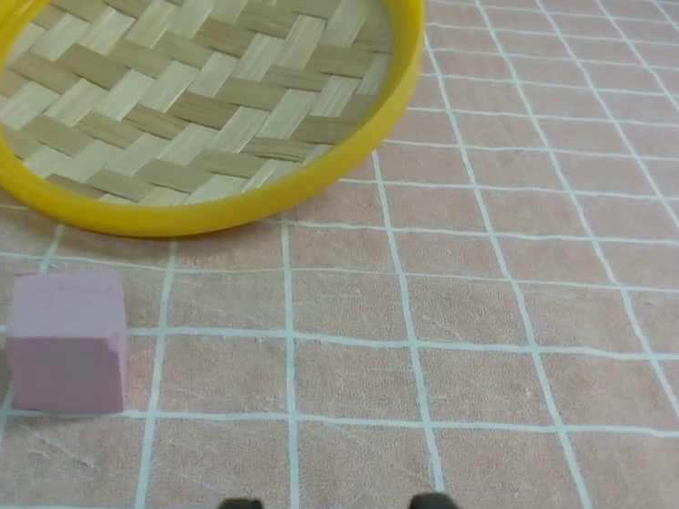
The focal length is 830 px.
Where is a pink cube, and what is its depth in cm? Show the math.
Position in the image: (67, 313)
Opposite edges: (66, 271), (66, 413)
Size in pixels = 413 - 271 = 142 px
True size ~ 4.7 cm
Depth = focal length * true size / size in pixels = 830 * 4.7 / 142 = 27.5 cm
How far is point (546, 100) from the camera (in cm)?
48.4
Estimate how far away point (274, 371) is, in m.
0.301
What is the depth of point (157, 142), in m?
0.388
